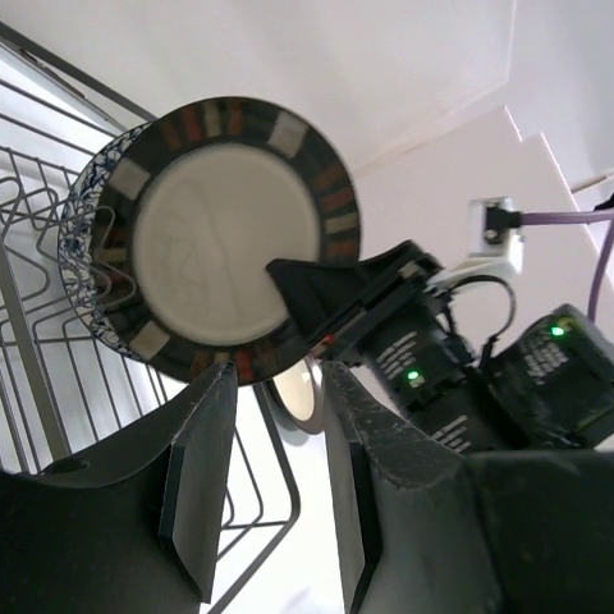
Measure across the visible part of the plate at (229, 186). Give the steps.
Real size ≈ 22.2 cm
Opposite edges: (152, 363), (291, 113)
Apparent size = √((291 − 152)² + (363 − 113)²) = 286 px
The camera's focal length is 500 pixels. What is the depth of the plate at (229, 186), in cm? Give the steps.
Depth = focal length × real size / apparent size = 500 × 22.2 / 286 = 38.8 cm
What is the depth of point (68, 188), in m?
0.507
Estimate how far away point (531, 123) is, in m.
1.115
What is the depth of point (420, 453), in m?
0.078
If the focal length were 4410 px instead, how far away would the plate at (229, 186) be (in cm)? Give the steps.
Depth = focal length × real size / apparent size = 4410 × 22.2 / 286 = 342.3 cm
